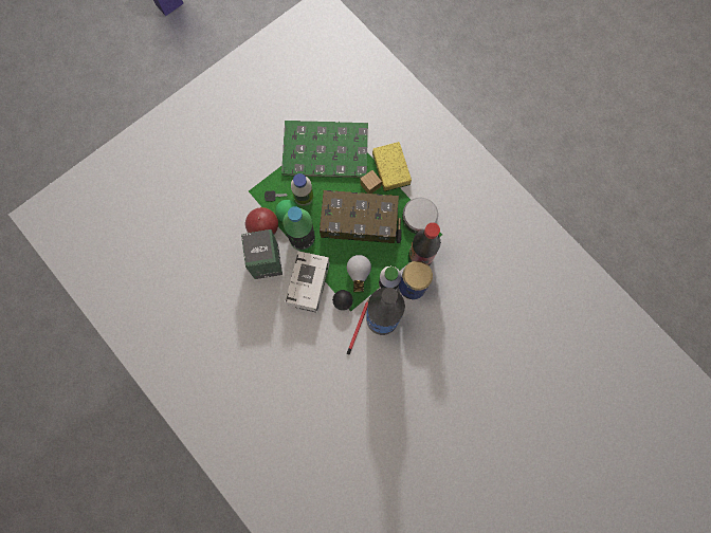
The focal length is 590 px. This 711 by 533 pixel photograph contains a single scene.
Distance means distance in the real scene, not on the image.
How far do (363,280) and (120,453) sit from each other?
1.37m

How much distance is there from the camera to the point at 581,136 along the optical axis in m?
2.49

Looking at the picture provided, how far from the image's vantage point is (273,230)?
1.39 meters

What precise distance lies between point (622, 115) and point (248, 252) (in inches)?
75.83

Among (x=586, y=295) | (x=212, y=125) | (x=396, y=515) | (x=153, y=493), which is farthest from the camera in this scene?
(x=153, y=493)

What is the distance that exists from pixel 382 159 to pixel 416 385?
21.54 inches

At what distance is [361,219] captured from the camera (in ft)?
4.56

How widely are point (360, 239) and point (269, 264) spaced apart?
241 mm

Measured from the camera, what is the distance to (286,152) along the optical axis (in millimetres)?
1473

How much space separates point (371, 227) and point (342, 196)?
0.343 ft

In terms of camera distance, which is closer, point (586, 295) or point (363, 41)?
point (586, 295)

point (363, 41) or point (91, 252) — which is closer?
point (91, 252)

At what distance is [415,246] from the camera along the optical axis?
1287mm

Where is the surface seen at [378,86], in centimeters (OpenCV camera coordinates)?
(5.9, -46.5, 153.2)

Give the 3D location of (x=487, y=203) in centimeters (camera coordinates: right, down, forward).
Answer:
(32.4, -15.5, 145.9)

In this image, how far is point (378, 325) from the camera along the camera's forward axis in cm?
124.0

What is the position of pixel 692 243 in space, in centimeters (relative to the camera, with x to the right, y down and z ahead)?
(135.5, -9.2, 238.3)

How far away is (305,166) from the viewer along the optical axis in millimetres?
1464

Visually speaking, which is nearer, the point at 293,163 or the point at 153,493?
the point at 293,163

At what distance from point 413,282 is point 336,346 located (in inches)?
9.52

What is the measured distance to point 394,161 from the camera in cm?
145.0

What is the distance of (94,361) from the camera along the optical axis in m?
2.27

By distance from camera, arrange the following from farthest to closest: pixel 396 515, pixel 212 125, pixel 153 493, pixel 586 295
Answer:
pixel 153 493 > pixel 212 125 > pixel 586 295 > pixel 396 515
